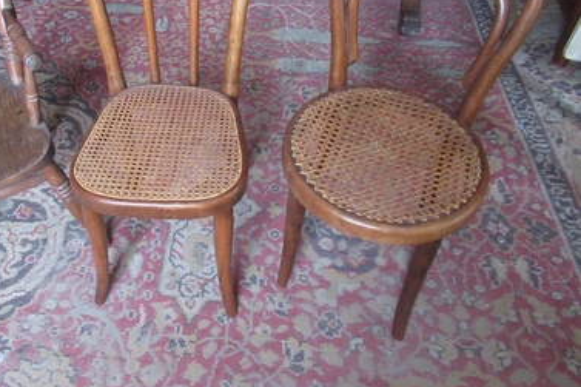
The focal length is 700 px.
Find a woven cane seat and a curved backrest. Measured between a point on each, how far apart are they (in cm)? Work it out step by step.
Woven cane seat: pixel (386, 156), depth ≈ 99.0 cm
Curved backrest: pixel (501, 17), depth ≈ 98.5 cm
Gap across the image ≈ 25.3 cm
Depth gap = 99.0 - 98.5 = 0.5 cm
Distance = √(gap across the image² + depth gap²) = √(25.3² + 0.5²) = 25.3 cm
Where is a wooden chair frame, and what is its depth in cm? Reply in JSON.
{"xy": [466, 108], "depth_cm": 104.2}
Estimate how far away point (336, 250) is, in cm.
125.2
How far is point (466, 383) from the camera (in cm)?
107.0
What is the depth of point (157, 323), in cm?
116.0
